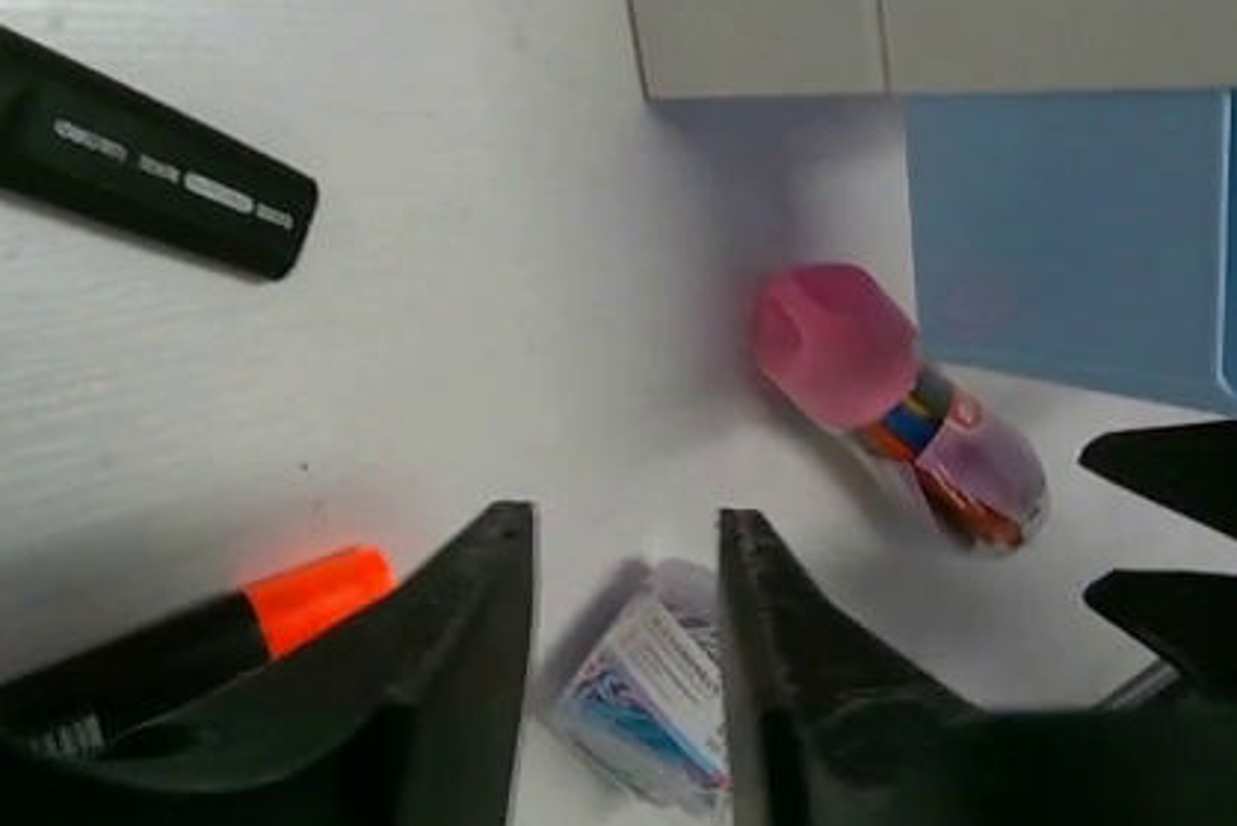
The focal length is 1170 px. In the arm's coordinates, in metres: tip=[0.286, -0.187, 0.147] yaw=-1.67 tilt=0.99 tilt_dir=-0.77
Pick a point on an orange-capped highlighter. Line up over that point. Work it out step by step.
Orange-capped highlighter: pixel (72, 709)
Going straight down, the gripper lands at: (207, 400)
Error right in the picture ≈ -0.035 m
Error up in the picture ≈ -0.057 m
Picture right, in the arm's axes = (cos(yaw), sin(yaw)) = (cos(-1.67), sin(-1.67)) = (-0.099, -0.995)
Picture up, in the arm's axes = (-sin(yaw), cos(yaw)) = (0.995, -0.099)
Move = error right × picture right + error up × picture up = -0.035 × (-0.099, -0.995) + (-0.057) × (0.995, -0.099) = (-0.053, 0.040) m
New position = tip + move = (0.286, -0.187) + (-0.053, 0.040) = (0.233, -0.147) m
Distance to move = √((-0.053)² + 0.040²) = 0.066 m
Lined up before the move (within 0.02 m)? 0.066 ≥ 0.02, so no
